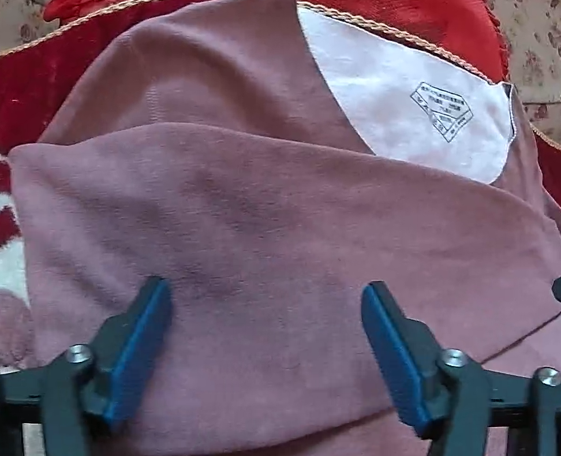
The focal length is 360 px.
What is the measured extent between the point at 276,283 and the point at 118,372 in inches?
3.07

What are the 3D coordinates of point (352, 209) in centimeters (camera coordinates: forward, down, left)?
(16.5, -0.9, -3.4)

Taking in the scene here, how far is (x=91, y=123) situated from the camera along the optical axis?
13.9 centimetres

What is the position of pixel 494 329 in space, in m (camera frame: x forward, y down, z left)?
(0.176, 0.061, -0.125)

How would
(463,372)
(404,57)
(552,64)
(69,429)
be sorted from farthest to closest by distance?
(552,64) → (404,57) → (463,372) → (69,429)

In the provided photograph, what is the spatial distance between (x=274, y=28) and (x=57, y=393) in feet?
0.56

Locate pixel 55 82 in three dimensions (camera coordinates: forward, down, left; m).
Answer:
(0.160, -0.081, 0.128)

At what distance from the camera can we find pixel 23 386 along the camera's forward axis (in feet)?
0.21

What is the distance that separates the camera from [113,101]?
0.455 feet

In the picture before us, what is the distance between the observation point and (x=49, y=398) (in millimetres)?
58

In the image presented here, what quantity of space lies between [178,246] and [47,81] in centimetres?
13.7

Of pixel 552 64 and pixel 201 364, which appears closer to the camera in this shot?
pixel 201 364

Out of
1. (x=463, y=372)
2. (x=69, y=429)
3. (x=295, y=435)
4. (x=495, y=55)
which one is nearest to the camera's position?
(x=69, y=429)

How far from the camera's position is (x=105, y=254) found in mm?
114

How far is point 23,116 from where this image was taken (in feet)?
0.52

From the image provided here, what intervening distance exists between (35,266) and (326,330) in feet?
0.38

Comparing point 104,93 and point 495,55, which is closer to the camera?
point 104,93

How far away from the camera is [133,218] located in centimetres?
12.3

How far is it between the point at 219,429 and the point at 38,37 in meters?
0.34

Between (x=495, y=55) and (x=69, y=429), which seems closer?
(x=69, y=429)

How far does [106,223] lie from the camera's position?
0.391 ft

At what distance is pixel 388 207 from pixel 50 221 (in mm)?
152

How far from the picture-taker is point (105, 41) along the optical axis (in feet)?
0.51
